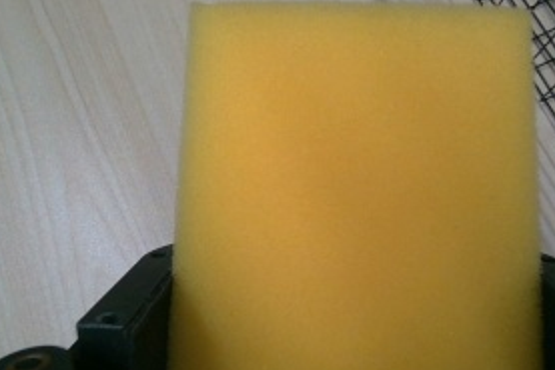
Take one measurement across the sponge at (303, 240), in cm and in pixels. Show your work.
True span: about 6.5 cm
Endpoints: (177, 240), (537, 240)
Span in pixels = 537 - 177 = 360 px
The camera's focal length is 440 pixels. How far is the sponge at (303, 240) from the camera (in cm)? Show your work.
Depth = focal length * true span / span in pixels = 440 * 6.5 / 360 = 7.9 cm
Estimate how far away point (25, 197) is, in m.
0.169
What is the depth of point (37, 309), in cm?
16.0
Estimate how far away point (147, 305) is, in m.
0.071
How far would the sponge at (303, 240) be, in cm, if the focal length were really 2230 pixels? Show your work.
Depth = focal length * true span / span in pixels = 2230 * 6.5 / 360 = 40.3 cm
